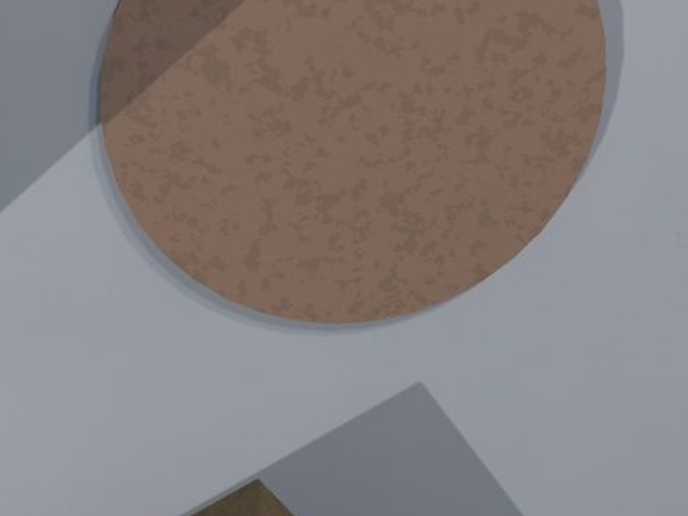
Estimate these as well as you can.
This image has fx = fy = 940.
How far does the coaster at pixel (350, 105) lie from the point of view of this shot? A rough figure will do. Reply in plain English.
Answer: The camera is 188 mm from the coaster at pixel (350, 105).
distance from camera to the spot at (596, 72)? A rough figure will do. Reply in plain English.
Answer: I'd say 192 mm.
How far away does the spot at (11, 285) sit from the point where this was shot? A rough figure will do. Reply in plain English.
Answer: Depth: 203 mm.
